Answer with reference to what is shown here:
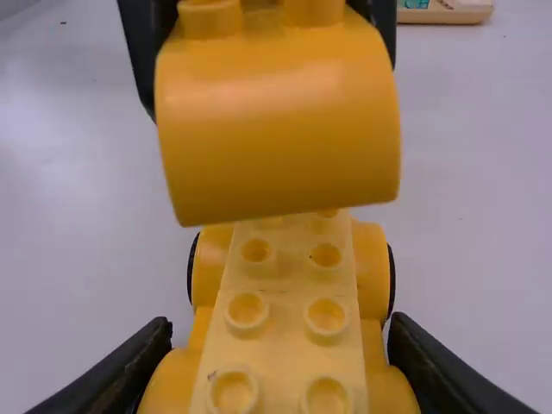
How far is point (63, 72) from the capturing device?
264 millimetres

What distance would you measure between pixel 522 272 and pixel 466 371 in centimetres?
9.0

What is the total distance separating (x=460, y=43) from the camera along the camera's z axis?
1.043ft

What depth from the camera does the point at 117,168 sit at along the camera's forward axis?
176mm

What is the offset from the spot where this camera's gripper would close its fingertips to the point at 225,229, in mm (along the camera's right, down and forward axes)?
(-15, -30, 0)

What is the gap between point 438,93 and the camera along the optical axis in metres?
0.241

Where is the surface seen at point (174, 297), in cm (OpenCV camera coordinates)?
(-3.7, 3.1, 12.2)

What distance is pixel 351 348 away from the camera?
6.4cm

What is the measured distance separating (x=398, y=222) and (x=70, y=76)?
0.264 metres

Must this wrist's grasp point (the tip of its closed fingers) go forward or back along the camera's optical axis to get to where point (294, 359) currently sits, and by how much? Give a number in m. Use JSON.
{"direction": "back", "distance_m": 0.033}

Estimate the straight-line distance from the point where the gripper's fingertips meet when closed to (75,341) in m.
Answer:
0.069

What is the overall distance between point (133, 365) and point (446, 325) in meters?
0.098

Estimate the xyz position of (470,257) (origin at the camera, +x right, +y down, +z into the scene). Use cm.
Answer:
(7.8, 1.9, 13.5)

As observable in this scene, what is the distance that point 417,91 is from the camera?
0.243 metres

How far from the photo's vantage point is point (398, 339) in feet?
0.267

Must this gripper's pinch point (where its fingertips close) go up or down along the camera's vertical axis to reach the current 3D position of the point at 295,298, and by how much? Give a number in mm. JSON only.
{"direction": "up", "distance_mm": 17}

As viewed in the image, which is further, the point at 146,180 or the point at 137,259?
the point at 146,180

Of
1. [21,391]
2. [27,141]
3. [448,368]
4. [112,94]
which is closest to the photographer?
[448,368]

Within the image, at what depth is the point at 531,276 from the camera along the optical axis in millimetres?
129

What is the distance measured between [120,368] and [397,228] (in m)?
0.118

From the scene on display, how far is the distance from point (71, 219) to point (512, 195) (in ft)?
0.678

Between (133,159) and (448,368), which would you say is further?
(133,159)

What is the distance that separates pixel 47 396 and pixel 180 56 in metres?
0.105

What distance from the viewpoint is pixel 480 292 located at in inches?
4.86

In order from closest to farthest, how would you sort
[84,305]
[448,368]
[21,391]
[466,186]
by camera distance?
[448,368]
[21,391]
[84,305]
[466,186]

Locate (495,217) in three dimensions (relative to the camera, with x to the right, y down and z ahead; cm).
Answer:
(9.9, 0.3, 15.2)

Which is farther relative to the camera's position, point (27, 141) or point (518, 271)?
point (27, 141)
